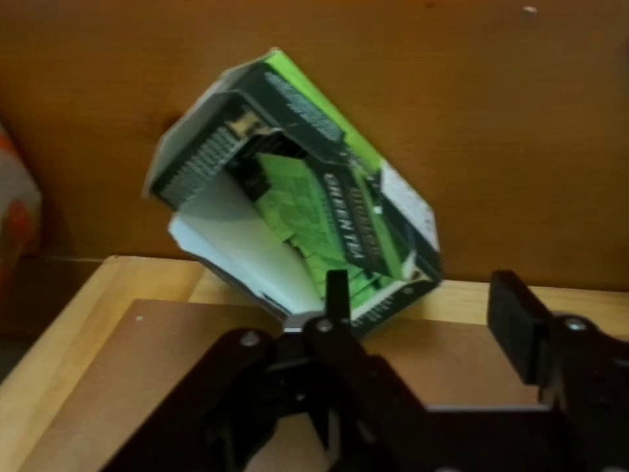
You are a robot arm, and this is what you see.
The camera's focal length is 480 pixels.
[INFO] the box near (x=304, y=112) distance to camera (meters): 0.235
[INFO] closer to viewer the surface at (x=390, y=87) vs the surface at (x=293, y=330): surface at (x=293, y=330)
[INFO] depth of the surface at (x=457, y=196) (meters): 0.294
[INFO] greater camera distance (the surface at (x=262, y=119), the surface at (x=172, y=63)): surface at (x=172, y=63)
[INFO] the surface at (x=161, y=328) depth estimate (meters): 0.292
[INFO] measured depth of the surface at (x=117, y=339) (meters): 0.286
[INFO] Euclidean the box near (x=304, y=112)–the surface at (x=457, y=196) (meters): 0.116
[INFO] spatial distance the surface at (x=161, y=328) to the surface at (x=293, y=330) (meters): 0.181
